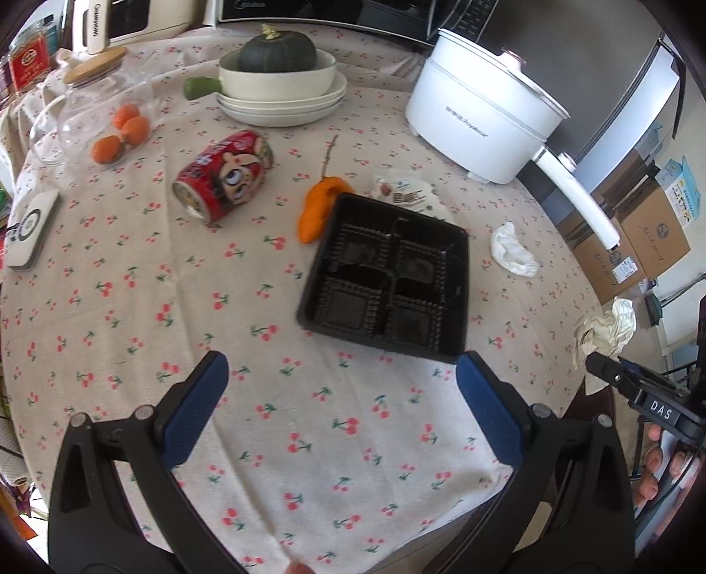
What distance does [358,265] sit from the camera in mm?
200

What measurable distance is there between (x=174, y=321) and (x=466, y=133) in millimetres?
381

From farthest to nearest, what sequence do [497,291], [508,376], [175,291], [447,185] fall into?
[447,185], [497,291], [508,376], [175,291]

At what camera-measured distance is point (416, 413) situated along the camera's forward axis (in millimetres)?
179

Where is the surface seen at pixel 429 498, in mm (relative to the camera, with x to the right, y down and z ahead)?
(66, 164, 144)

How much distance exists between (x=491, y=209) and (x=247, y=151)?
0.311 meters

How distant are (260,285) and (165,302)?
0.247ft

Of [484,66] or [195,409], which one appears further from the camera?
[484,66]

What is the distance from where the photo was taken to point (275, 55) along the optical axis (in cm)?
22.5

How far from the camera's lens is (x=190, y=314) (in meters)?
0.172

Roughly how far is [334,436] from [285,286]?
0.115m

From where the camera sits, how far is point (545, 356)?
0.723 feet

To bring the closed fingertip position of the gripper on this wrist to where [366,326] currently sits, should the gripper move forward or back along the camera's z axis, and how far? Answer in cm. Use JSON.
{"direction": "forward", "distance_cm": 6.1}

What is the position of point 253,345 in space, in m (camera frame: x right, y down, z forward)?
(-0.061, 0.046, 0.176)

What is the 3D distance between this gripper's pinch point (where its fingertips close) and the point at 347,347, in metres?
0.064

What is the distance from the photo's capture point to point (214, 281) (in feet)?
0.618

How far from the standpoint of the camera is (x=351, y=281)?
0.676ft

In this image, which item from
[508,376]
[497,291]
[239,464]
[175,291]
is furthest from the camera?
[497,291]

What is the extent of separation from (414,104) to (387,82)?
140 mm

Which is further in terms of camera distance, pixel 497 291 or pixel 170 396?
pixel 497 291

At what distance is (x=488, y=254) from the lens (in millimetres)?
271

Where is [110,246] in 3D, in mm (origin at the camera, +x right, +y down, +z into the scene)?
(-202, -27, 172)

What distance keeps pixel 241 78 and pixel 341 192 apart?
0.591 ft

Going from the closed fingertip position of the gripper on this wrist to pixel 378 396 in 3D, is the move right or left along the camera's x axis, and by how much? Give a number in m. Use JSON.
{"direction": "right", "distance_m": 0.027}

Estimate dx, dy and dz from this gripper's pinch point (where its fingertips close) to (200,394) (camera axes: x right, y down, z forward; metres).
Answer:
(-0.049, 0.006, -0.052)

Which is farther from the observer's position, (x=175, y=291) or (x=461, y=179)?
(x=461, y=179)

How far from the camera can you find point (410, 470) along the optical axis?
15.6 cm
